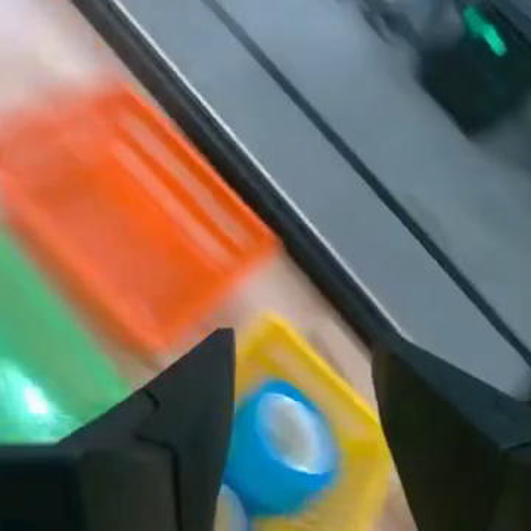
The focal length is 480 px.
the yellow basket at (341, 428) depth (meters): 0.292
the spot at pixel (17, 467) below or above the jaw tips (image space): below
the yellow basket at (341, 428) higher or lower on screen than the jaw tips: lower
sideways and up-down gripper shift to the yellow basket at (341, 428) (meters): 0.038 right, 0.138 down
